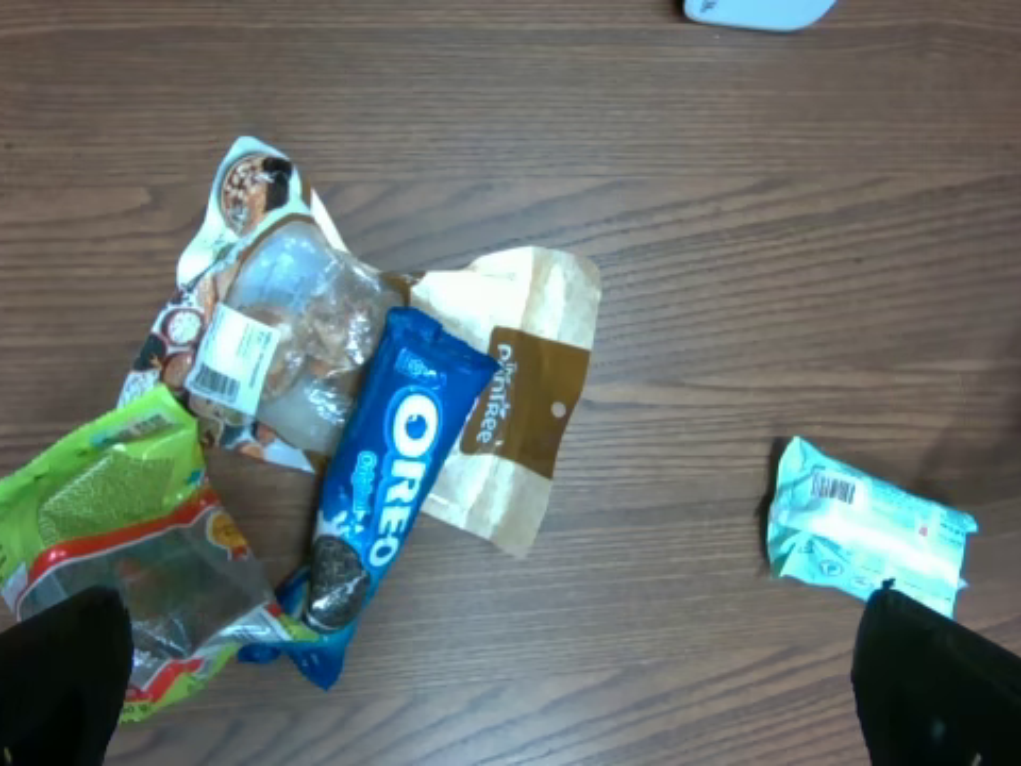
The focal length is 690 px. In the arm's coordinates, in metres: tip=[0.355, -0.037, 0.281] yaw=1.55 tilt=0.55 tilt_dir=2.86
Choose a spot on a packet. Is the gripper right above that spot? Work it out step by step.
Packet: pixel (856, 535)
Going straight down, the gripper lands at: (401, 491)
Gap right in the image ≈ 0.254 m
Gap up in the image ≈ -0.027 m
Image right, in the arm's axes = (cos(yaw), sin(yaw)) = (cos(1.55), sin(1.55)) = (0.021, 1.000)
Image up, in the arm's axes = (-sin(yaw), cos(yaw)) = (-1.000, 0.021)
Move = gap right × image right + gap up × image up = 0.254 × (0.021, 1.000) + (-0.027) × (-1.000, 0.021) = (0.032, 0.253) m
Goal = tip + move = (0.355, -0.037) + (0.032, 0.253) = (0.387, 0.216) m
Distance to move = √(0.032² + 0.253²) = 0.255 m
Lined up (within 0.02 m)? 0.255 ≥ 0.02, so no
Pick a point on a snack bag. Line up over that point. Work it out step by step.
Snack bag: pixel (105, 518)
Going straight down, the gripper lands at: (401, 491)
Gap right in the image ≈ -0.132 m
Gap up in the image ≈ -0.013 m
Image right, in the arm's axes = (cos(yaw), sin(yaw)) = (cos(1.55), sin(1.55)) = (0.021, 1.000)
Image up, in the arm's axes = (-sin(yaw), cos(yaw)) = (-1.000, 0.021)
Move = gap right × image right + gap up × image up = -0.132 × (0.021, 1.000) + (-0.013) × (-1.000, 0.021) = (0.010, -0.132) m
Goal = tip + move = (0.355, -0.037) + (0.010, -0.132) = (0.365, -0.169) m
Distance to move = √(0.010² + (-0.132)²) = 0.132 m
Lined up already (within 0.02 m)? 0.132 ≥ 0.02, so no
